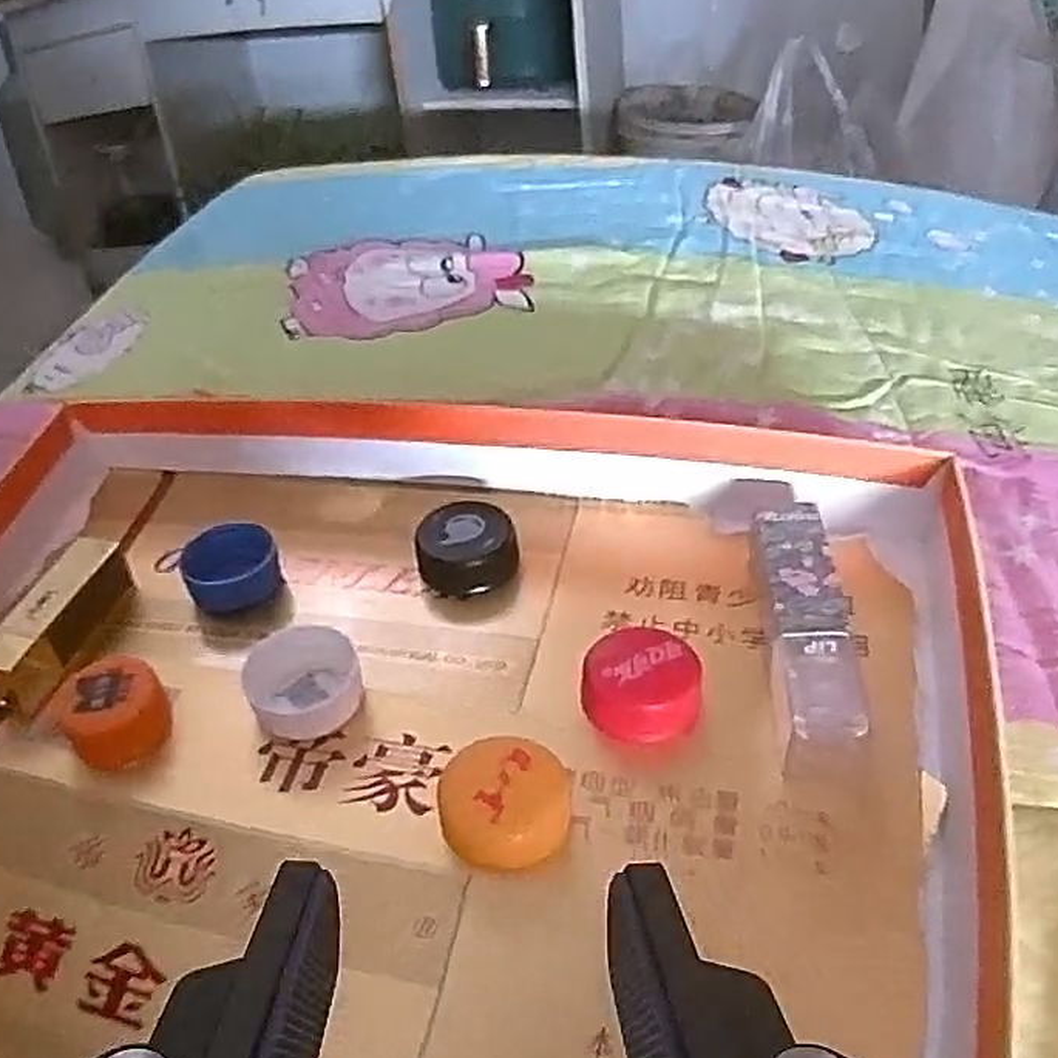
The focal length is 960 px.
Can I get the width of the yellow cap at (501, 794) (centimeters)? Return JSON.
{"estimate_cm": 2.9}
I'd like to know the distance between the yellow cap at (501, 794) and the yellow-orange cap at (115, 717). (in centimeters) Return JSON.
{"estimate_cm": 10.2}
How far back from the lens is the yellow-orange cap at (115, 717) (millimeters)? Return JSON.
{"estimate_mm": 232}
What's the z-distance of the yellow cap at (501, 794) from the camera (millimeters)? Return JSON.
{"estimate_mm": 208}
